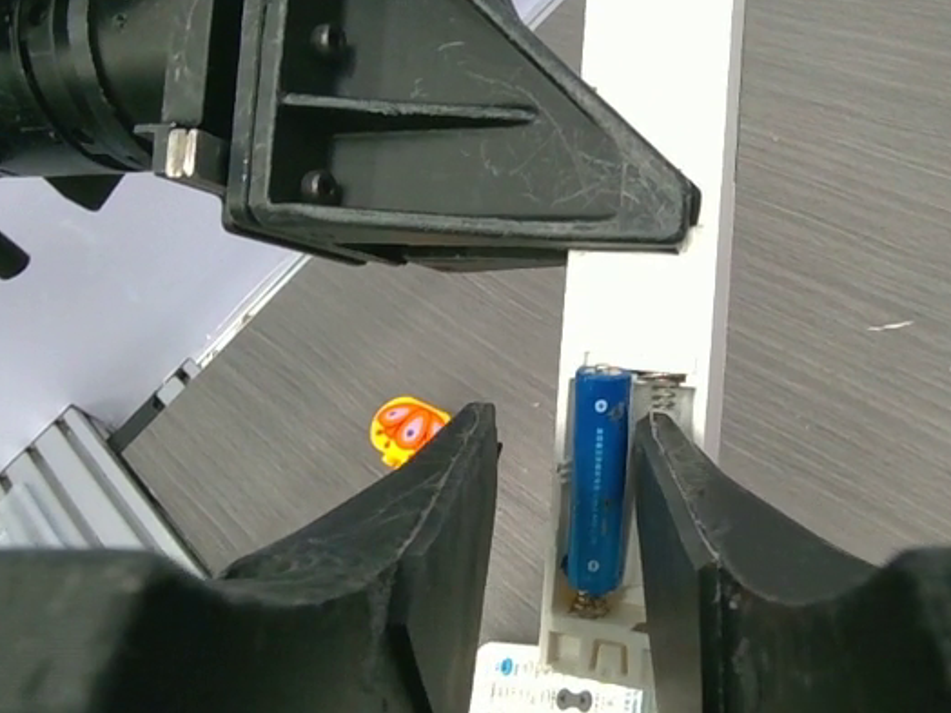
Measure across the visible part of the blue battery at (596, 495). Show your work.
Physical size ≈ 4.3 cm
Endpoints: (592, 599), (602, 367)
Size in the image = √((602 - 592)² + (599 - 367)²) = 232 px
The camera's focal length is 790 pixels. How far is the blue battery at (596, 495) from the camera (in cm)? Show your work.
Depth = focal length · physical size / size in the image = 790 · 4.3 / 232 = 14.6 cm
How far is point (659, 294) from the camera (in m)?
0.147
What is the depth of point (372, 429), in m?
0.500
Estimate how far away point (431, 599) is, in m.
0.090
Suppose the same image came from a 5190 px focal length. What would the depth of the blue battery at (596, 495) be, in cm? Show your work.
Depth = focal length · physical size / size in the image = 5190 · 4.3 / 232 = 96.2 cm
